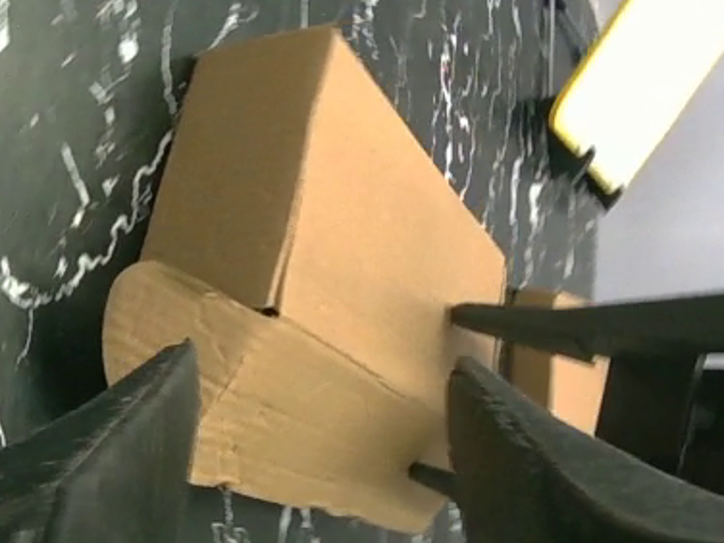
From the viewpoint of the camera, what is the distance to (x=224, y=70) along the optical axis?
9.39 inches

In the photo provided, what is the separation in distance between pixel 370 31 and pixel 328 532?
230 mm

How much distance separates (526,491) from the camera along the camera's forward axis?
0.093 metres

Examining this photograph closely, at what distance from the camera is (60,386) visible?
0.198 meters

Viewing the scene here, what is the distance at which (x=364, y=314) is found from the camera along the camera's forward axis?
0.239 metres

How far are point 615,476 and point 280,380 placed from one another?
132mm

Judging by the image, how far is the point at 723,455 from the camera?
0.265 metres

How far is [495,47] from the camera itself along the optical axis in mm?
529

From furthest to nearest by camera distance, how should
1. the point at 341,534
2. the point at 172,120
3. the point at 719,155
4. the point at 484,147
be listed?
the point at 719,155 → the point at 484,147 → the point at 341,534 → the point at 172,120

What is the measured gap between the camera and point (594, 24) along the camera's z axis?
0.824 metres

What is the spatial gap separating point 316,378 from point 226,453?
0.114 feet

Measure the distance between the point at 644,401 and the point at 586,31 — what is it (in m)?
0.584

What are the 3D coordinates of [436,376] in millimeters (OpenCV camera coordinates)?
(28, 40, 290)

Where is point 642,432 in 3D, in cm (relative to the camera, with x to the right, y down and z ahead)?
(10.9, 6.3, 29.8)

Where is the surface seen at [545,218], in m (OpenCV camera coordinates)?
(0.154, -0.044, 0.642)

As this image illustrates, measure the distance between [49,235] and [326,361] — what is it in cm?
8.5

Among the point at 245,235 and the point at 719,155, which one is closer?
the point at 245,235

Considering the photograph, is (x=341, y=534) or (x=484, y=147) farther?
(x=484, y=147)

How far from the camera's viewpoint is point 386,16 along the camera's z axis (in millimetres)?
377

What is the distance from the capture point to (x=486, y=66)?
0.512 m

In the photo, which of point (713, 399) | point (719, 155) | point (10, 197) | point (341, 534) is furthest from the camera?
point (719, 155)

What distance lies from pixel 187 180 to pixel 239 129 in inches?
0.85

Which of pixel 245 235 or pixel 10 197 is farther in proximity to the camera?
pixel 245 235
